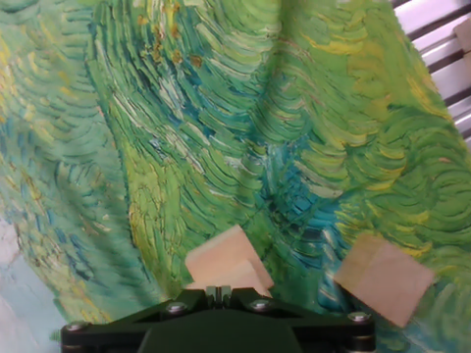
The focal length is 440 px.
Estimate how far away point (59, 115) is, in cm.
44.7
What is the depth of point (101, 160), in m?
0.449
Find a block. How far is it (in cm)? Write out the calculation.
Position in the image: (384, 277)
Opposite edges: (366, 304), (402, 252)
Size in pixels = sqrt((402 - 366)^2 + (304 - 252)^2) = 63 px
Real size ≈ 5.7 cm
Depth = focal length * real size / size in pixels = 440 * 5.7 / 63 = 39.8 cm
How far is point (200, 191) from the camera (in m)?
0.455
